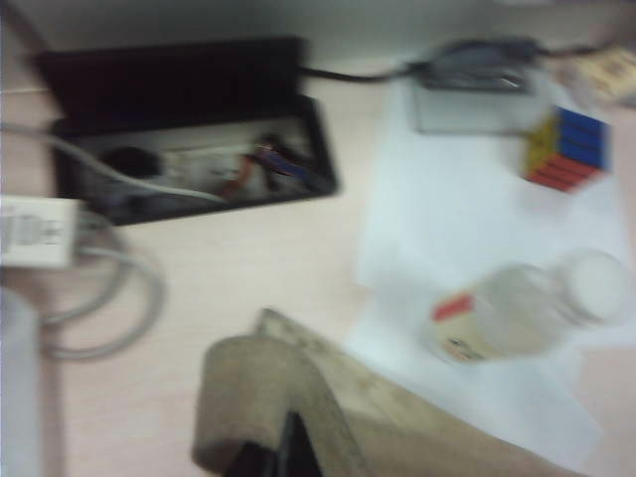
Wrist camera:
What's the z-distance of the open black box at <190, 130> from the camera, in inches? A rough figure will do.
I'd say 18 in.
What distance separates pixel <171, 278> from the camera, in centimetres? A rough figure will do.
The camera is 40 cm from pixel <171, 278>.
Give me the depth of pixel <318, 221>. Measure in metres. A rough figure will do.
It's about 0.44 m away.
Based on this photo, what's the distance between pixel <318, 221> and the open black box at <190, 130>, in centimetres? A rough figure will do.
~16 cm
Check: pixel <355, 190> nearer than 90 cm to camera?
yes
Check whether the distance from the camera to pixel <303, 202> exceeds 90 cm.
no
